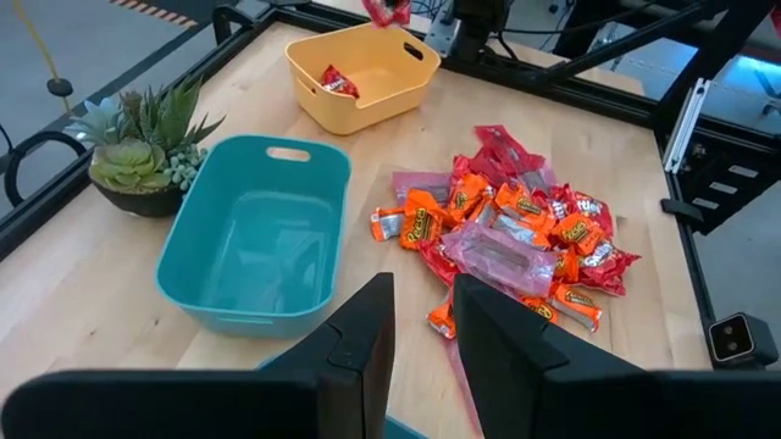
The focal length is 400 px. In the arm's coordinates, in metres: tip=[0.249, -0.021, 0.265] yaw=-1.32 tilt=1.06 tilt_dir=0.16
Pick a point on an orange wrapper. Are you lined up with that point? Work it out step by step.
Orange wrapper: at (576, 305)
Where the gripper would land if lowered straight down: below the image
Gap right in the image: about 0.228 m
Gap up in the image: about 0.150 m
Image right, in the arm's axes = (cos(yaw), sin(yaw)) = (cos(-1.32), sin(-1.32)) = (0.248, -0.969)
Image up, in the arm's axes = (-sin(yaw), cos(yaw)) = (0.969, 0.248)
Move = gap right * image right + gap up * image up = 0.228 * (0.248, -0.969) + 0.150 * (0.969, 0.248) = (0.202, -0.184) m
Goal = tip + move = (0.249, -0.021) + (0.202, -0.184) = (0.451, -0.205) m
Distance to move = sqrt(0.202^2 + (-0.184)^2) = 0.273 m
Lined up (within 0.02 m)? 0.273 >= 0.02, so no
